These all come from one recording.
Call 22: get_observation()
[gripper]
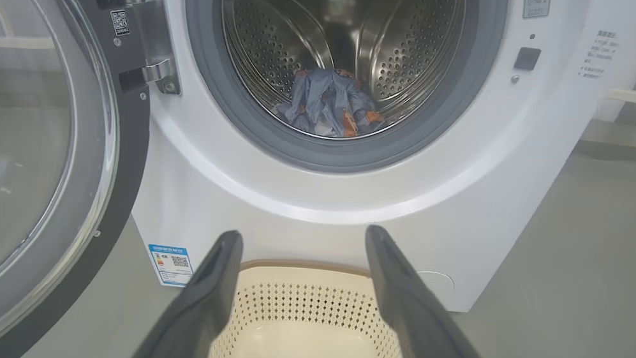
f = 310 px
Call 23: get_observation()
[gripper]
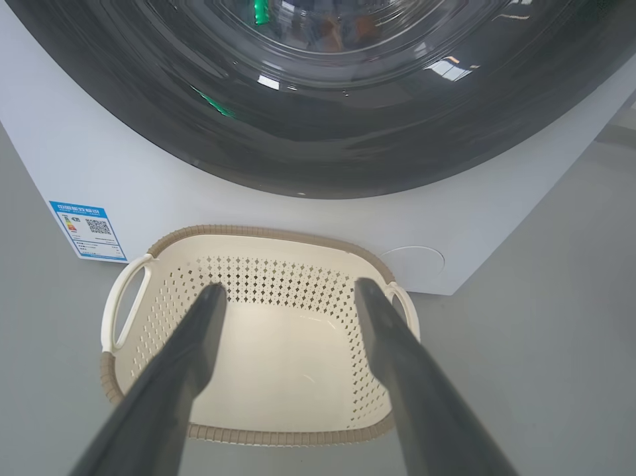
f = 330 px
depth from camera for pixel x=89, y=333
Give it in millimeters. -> ~398 mm.
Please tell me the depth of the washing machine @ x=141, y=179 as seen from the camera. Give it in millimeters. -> ~337 mm.
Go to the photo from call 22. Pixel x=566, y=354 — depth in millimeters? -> ~521 mm.
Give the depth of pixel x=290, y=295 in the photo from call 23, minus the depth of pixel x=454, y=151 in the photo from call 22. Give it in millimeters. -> 64 mm.
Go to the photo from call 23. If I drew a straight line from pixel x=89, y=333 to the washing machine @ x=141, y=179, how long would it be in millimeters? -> ~222 mm.
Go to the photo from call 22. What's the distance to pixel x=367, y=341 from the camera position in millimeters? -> ~514 mm.
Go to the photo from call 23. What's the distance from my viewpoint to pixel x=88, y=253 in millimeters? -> ~438 mm.
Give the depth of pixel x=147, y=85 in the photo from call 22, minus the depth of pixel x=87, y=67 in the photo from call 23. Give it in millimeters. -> 98 mm.
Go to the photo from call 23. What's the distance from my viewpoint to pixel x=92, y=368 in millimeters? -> ~371 mm.
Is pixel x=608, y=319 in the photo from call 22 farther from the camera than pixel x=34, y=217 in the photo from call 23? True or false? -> True.
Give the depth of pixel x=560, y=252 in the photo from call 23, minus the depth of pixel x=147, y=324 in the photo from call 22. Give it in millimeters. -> 153 mm.
